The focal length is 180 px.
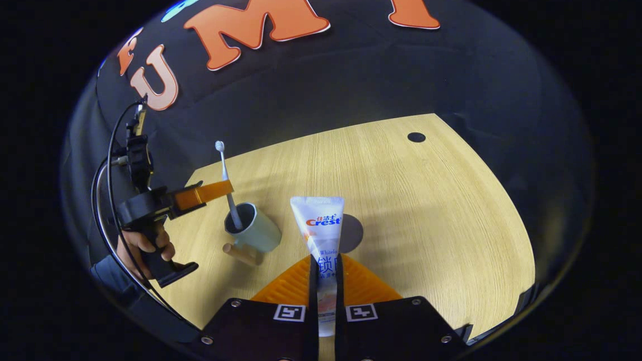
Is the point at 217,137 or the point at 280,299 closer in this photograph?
the point at 280,299

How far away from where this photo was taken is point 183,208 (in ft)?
0.646

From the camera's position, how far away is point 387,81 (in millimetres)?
426

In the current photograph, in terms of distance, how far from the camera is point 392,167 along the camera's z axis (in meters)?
0.403

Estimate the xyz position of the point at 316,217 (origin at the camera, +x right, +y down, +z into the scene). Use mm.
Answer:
(-4, 34, 142)

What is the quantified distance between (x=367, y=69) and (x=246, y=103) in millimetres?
384

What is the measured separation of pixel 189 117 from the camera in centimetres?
50.4

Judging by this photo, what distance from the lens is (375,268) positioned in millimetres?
252

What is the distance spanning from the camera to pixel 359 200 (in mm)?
366

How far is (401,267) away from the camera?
0.783ft

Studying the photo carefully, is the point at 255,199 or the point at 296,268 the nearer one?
the point at 296,268

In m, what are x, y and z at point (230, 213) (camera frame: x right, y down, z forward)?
(-0.174, 0.071, 0.309)

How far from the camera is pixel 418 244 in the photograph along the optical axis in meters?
0.256

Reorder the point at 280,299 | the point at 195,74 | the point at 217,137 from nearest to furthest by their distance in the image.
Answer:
the point at 280,299 < the point at 195,74 < the point at 217,137

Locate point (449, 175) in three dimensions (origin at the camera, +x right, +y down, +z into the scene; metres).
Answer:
(0.289, -0.015, 0.332)

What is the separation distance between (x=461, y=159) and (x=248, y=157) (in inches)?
27.54

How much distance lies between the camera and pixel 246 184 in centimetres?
52.3

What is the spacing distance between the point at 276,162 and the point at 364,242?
390 millimetres

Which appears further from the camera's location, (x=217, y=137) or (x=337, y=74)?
(x=217, y=137)

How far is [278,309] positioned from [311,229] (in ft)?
0.265

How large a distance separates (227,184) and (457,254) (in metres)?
0.414

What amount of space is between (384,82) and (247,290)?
67.9 centimetres

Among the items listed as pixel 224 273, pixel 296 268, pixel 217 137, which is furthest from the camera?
pixel 217 137
